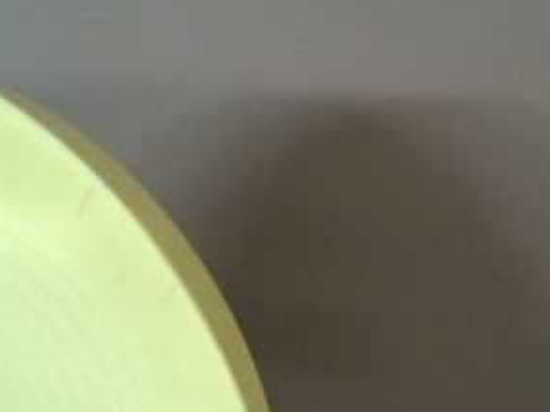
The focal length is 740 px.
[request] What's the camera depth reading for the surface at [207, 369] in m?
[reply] Roughly 0.162 m.
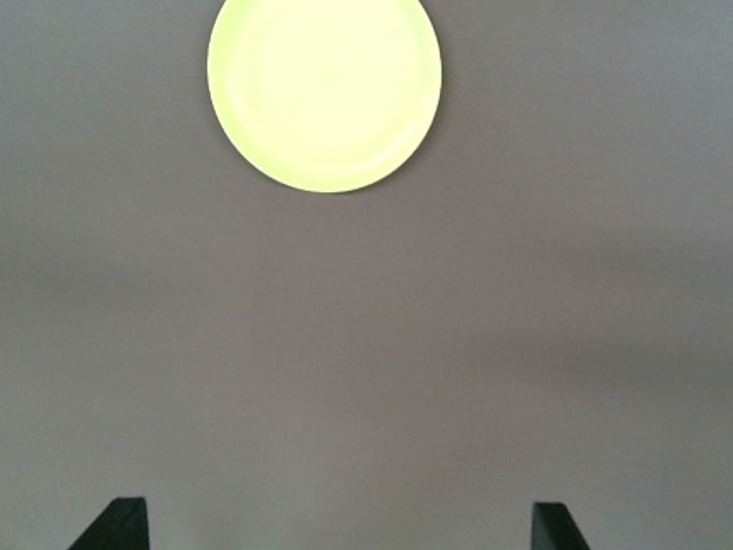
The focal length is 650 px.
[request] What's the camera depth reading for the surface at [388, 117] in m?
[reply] Roughly 0.534 m.
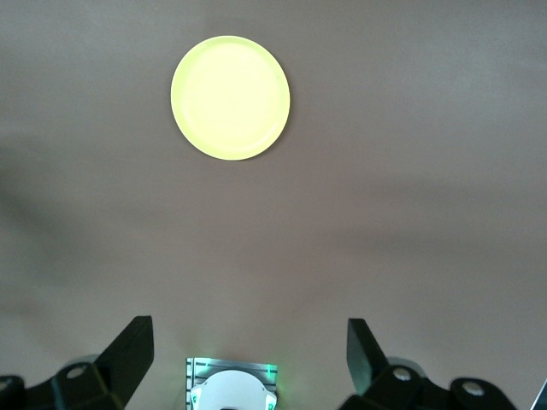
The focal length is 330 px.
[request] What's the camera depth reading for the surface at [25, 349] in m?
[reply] Roughly 0.693 m.
